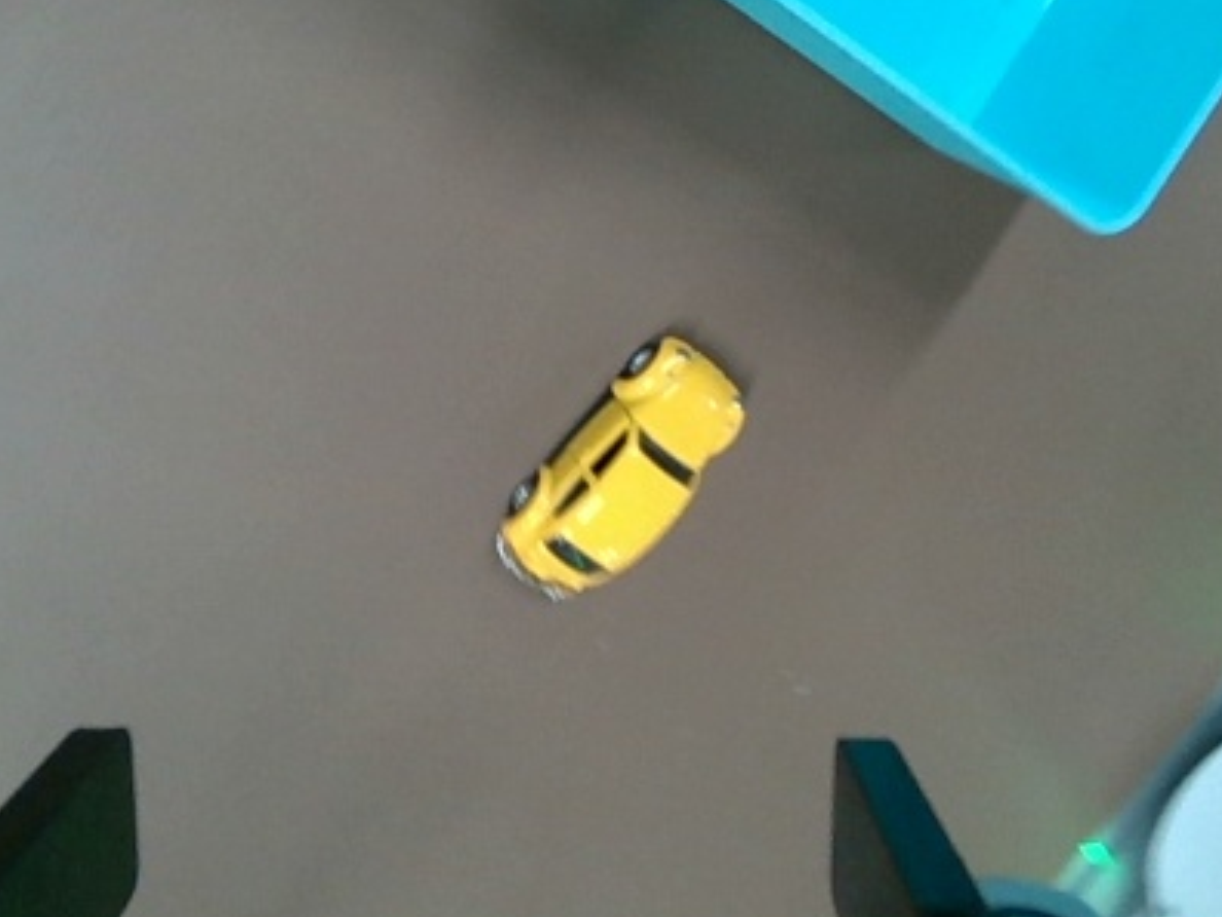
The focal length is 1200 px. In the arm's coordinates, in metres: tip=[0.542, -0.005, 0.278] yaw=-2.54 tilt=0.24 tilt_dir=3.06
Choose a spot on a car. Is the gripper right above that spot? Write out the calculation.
Car: at (609, 492)
Going straight down, the gripper lands at: (384, 289)
Gap right in the image: about 0.076 m
Gap up in the image: about -0.074 m
Image right, in the arm's axes = (cos(yaw), sin(yaw)) = (cos(-2.54), sin(-2.54)) = (-0.824, -0.566)
Image up, in the arm's axes = (-sin(yaw), cos(yaw)) = (0.566, -0.824)
Move = gap right * image right + gap up * image up = 0.076 * (-0.824, -0.566) + (-0.074) * (0.566, -0.824) = (-0.105, 0.018) m
Goal = tip + move = (0.542, -0.005) + (-0.105, 0.018) = (0.437, 0.013) m
Distance to move = sqrt((-0.105)^2 + 0.018^2) = 0.107 m
Lined up (within 0.02 m)? 0.107 >= 0.02, so no
